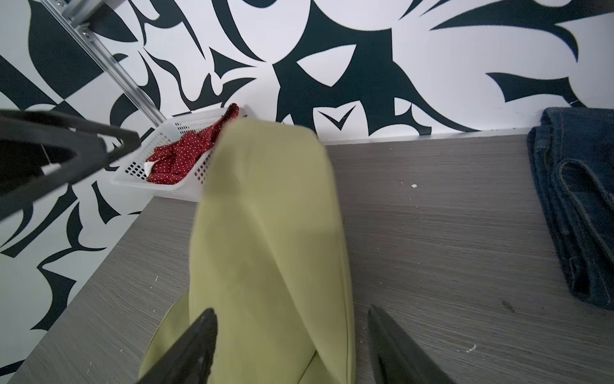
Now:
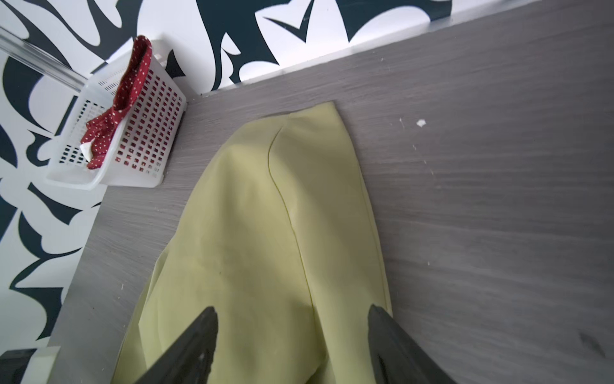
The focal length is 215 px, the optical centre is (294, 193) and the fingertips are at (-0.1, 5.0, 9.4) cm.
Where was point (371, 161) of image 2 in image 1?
[384, 203]
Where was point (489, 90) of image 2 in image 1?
[453, 174]
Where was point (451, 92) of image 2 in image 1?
[431, 172]
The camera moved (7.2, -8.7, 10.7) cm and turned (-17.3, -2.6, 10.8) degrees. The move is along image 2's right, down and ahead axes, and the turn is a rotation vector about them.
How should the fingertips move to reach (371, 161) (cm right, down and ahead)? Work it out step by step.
In image 1: (384, 203)
Lens distortion: small, but non-square pixels can throw off triangulation
Estimated depth ~ 22.9 cm
Right of the camera ~ 8.3 cm
Down from the camera ~ -3.2 cm
From the fingertips = (right, down, depth) - fingertips = (8.3, -3.2, 22.9) - (-0.1, 5.0, 9.4) = (8.4, -8.2, 13.5) cm
Between the fingers? no
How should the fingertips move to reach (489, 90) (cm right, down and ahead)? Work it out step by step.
In image 1: (453, 174)
Lens distortion: small, but non-square pixels can throw off triangulation
Estimated depth ~ 19.5 cm
Right of the camera ~ 17.8 cm
Down from the camera ~ -8.8 cm
From the fingertips = (right, down, depth) - fingertips = (17.8, -8.8, 19.5) - (-0.1, 5.0, 9.4) = (17.9, -13.8, 10.1) cm
Between the fingers? no
